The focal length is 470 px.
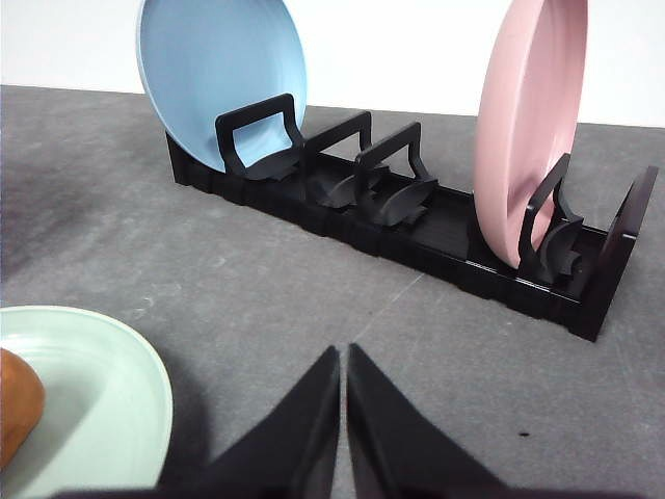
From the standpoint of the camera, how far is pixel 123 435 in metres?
0.233

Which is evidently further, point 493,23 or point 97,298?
point 493,23

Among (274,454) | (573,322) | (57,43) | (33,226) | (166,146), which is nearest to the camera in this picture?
(274,454)

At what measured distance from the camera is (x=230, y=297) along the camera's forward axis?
33.2 centimetres

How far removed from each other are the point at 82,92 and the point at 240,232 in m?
0.526

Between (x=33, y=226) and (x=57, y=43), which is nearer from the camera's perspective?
(x=33, y=226)

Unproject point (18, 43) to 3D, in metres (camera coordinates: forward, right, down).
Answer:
(0.739, -0.510, -0.324)

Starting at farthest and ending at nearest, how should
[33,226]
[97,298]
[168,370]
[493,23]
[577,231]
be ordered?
[493,23], [33,226], [577,231], [97,298], [168,370]

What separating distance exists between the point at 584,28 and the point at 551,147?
3.59 inches

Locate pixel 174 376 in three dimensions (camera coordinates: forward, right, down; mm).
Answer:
(272, -96, 74)

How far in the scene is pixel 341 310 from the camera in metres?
0.323

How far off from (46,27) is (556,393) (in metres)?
0.842

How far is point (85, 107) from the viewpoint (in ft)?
2.249

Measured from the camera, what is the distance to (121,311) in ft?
1.042

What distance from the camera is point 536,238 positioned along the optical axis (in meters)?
0.358

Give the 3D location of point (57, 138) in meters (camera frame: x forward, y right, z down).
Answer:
(0.579, -0.348, -0.134)

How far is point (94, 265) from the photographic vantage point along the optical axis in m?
0.360

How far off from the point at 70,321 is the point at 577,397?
29.3 centimetres

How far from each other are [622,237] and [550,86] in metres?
0.163

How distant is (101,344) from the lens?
26.9 cm

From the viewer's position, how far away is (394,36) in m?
0.642

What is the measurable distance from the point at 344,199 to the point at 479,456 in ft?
0.827
